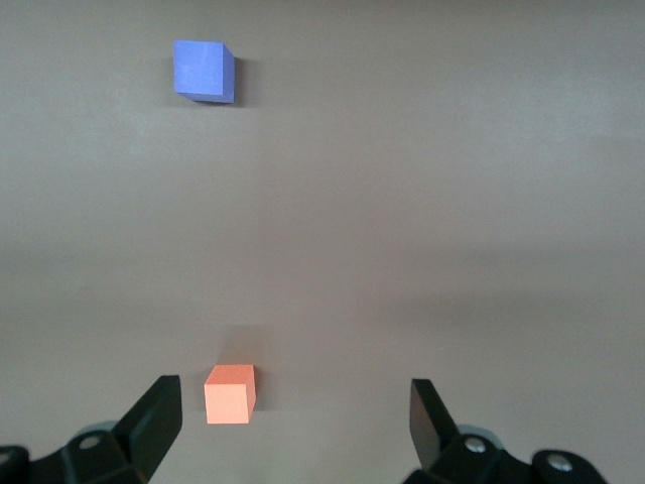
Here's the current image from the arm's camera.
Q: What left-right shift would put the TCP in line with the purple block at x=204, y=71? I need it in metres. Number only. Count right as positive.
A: -0.132
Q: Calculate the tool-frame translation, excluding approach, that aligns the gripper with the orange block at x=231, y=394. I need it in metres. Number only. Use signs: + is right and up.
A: [-0.119, -0.200]
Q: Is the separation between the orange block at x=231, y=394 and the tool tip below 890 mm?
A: yes
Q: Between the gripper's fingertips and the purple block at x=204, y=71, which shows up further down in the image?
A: the gripper's fingertips
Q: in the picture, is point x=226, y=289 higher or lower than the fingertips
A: higher
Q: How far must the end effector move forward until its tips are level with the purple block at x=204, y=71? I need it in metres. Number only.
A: 0.335
